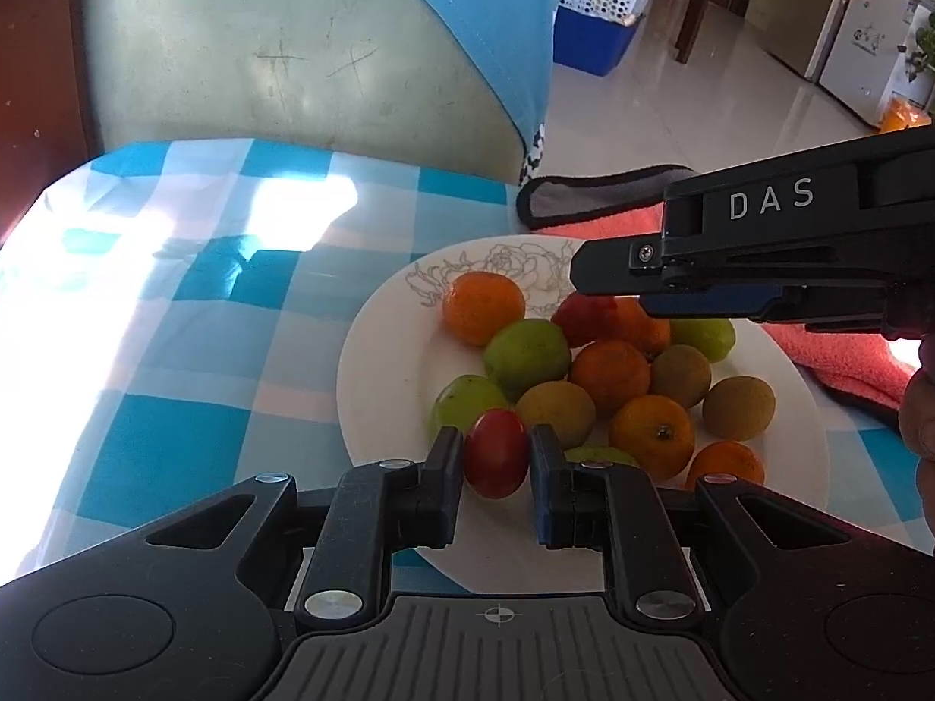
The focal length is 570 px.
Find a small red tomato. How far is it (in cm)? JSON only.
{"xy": [498, 448], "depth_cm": 13.8}
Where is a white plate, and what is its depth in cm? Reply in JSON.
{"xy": [401, 359], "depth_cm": 21.8}
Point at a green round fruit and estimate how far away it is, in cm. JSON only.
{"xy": [531, 353], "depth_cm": 20.8}
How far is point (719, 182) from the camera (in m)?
0.118
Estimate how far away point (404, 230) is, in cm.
30.8
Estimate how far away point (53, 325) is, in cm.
20.6
